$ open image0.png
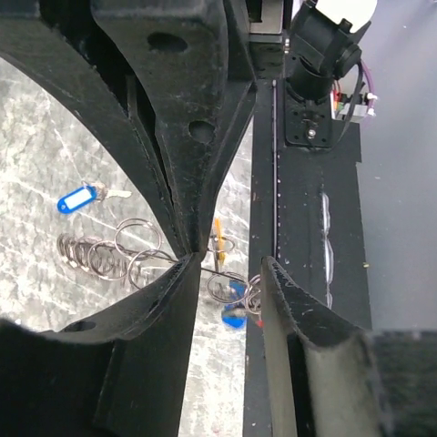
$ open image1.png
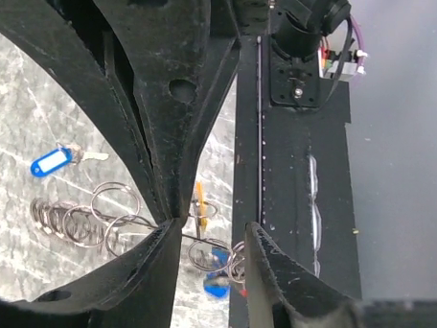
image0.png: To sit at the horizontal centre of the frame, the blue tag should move right.
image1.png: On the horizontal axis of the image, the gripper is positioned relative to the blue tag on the right.
